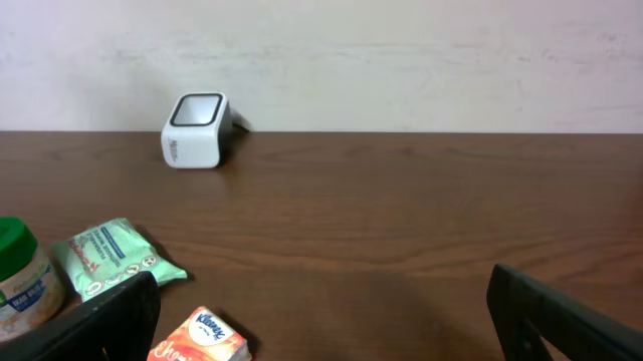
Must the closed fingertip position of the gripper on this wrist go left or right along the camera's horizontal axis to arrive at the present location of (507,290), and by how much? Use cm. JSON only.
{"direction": "right", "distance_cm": 5.1}

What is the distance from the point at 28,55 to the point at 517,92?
2.842 ft

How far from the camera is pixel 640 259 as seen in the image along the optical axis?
31.7 centimetres

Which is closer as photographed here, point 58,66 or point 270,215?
point 270,215

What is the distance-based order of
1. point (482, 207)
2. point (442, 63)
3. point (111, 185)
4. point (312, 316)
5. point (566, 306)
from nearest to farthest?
1. point (566, 306)
2. point (312, 316)
3. point (482, 207)
4. point (111, 185)
5. point (442, 63)

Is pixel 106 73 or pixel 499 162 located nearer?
pixel 499 162

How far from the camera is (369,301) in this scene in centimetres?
28.6

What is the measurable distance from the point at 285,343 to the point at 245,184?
25.0cm

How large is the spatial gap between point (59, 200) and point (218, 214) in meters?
0.23

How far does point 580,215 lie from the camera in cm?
37.7

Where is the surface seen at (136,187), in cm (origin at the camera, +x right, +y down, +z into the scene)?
(-26.1, 1.1, 46.5)

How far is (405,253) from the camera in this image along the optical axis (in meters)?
0.34

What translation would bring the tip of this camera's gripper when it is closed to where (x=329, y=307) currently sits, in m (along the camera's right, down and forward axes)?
(0.009, 0.077, 0.188)

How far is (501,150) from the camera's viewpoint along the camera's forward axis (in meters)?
0.52

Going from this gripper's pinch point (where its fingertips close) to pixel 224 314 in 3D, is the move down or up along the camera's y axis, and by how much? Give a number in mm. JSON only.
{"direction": "down", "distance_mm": 82}

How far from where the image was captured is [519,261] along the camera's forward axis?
320 millimetres

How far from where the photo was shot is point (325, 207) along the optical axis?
0.41 metres

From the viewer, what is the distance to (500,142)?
544 millimetres

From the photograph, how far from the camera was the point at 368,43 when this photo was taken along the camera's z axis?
1.713 feet

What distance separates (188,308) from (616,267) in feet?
1.32

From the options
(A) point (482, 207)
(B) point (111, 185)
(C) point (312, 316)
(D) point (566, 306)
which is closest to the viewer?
(D) point (566, 306)

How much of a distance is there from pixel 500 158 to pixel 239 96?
44.8cm

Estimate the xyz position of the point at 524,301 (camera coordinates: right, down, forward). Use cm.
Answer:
(5.1, 3.0, 8.0)

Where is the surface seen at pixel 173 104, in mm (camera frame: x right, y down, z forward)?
(-272, -140, 608)

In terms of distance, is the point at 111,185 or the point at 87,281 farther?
the point at 111,185

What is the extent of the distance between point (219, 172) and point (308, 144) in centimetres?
15.9

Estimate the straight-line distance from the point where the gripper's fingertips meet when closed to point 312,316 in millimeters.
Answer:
198
